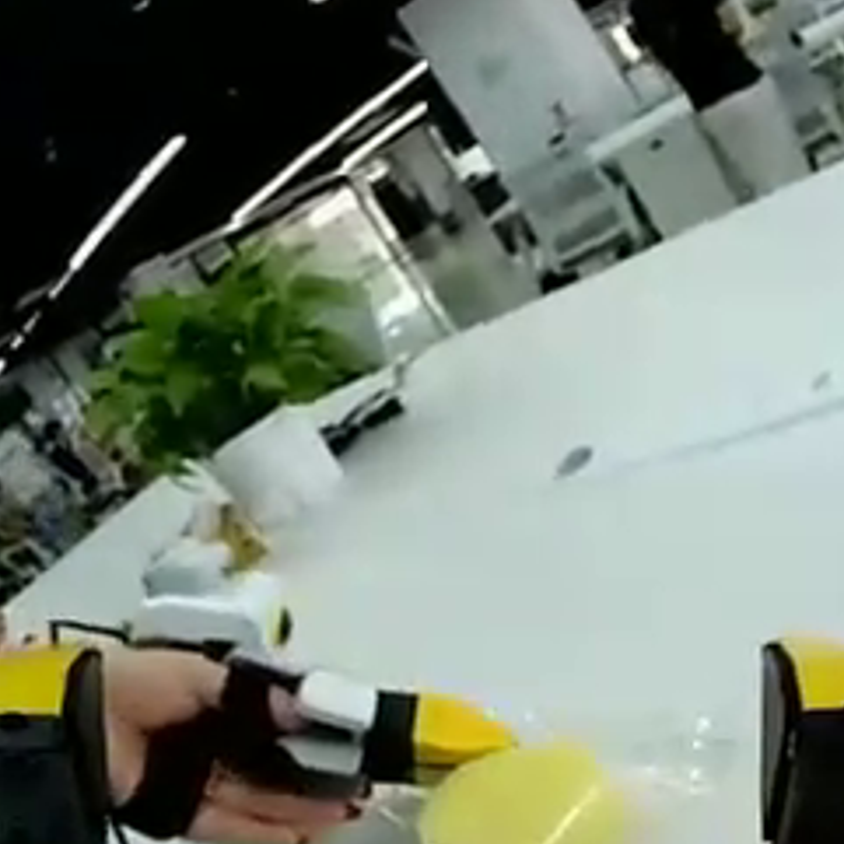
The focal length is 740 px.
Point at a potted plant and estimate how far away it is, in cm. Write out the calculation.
Location: (222, 362)
Edges: (204, 459), (300, 260)
Apparent size = √((300 − 204)² + (459 − 260)²) = 221 px
Actual size ≈ 27.2 cm
Depth = focal length × actual size ÷ apparent size = 740 × 27.2 ÷ 221 = 91.1 cm
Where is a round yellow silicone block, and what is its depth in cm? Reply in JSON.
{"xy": [523, 831], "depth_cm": 22.0}
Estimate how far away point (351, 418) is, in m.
1.12
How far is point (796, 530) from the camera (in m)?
0.34
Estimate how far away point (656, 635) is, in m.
0.34
